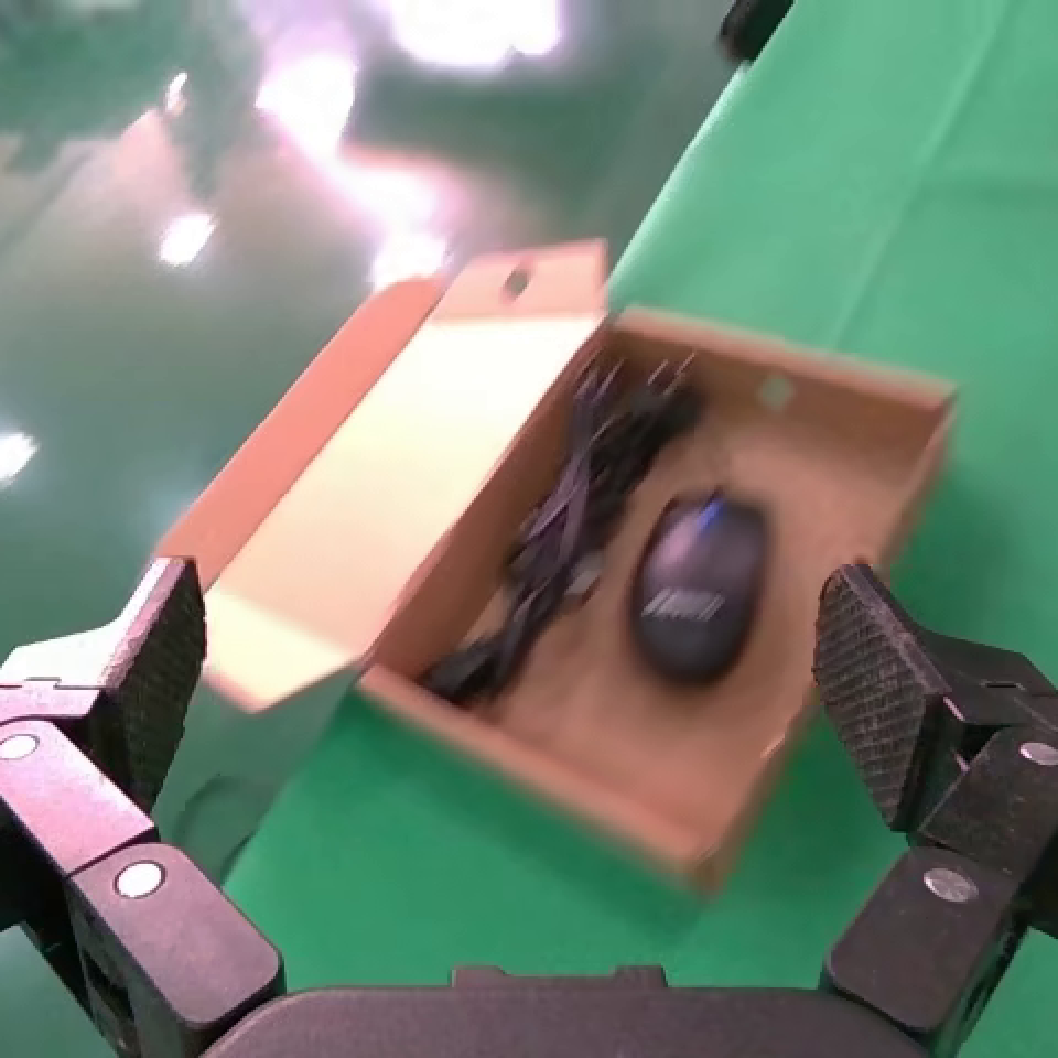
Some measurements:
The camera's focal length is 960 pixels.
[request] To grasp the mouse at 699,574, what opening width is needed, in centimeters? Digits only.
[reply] 5.5
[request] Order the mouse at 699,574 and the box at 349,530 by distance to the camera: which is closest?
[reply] mouse
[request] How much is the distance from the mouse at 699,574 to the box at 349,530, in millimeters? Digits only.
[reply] 207
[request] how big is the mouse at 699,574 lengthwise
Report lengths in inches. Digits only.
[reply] 3.5
